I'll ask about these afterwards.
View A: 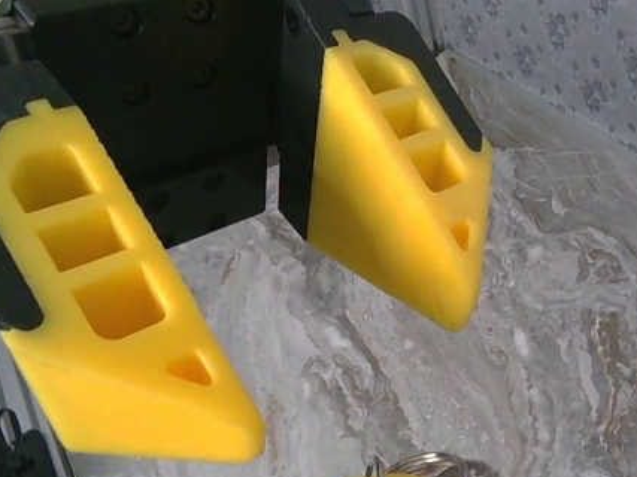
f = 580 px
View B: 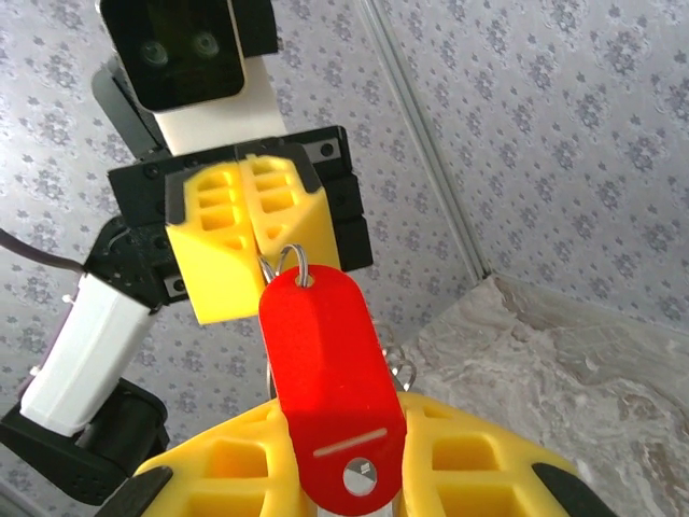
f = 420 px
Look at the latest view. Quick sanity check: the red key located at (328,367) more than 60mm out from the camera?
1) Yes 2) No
1
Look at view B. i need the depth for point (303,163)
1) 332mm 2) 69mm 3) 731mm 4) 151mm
4
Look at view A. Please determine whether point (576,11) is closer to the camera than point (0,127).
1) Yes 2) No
2
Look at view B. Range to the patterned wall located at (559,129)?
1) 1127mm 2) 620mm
2
